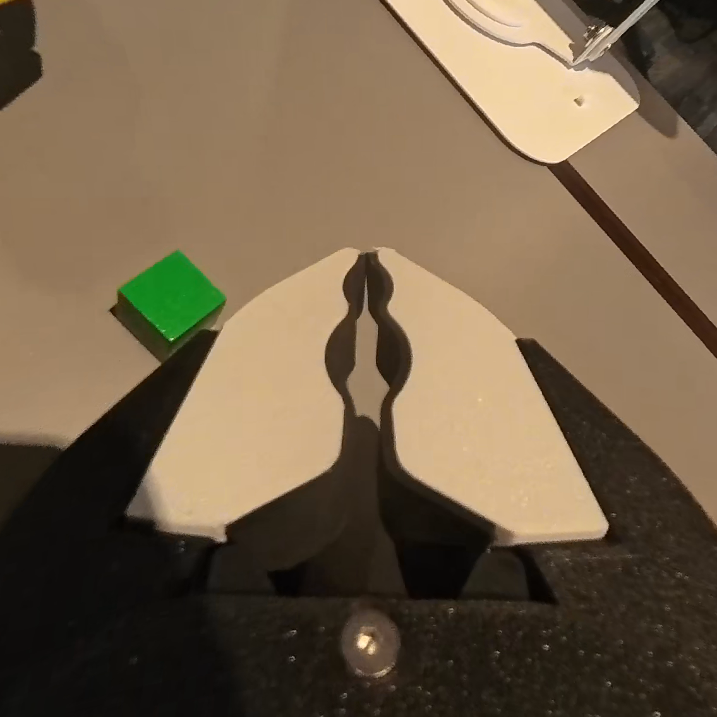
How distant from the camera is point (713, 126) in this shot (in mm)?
2230

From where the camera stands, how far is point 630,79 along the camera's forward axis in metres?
0.330

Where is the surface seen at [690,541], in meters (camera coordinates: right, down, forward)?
(0.040, 0.021, 0.064)

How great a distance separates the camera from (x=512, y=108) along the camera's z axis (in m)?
0.260

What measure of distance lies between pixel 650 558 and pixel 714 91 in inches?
128.82

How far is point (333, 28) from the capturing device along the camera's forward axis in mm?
229

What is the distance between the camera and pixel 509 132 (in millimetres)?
252

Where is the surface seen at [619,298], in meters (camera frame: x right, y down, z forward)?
(0.130, -0.032, 0.248)

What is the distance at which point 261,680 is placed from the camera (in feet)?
0.167

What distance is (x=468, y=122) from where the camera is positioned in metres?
0.247

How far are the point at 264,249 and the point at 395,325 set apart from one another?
0.316ft

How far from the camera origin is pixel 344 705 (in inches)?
1.95

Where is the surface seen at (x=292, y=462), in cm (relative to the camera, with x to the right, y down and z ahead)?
(-0.9, 1.3, 7.3)

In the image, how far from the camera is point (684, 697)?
5.0 cm
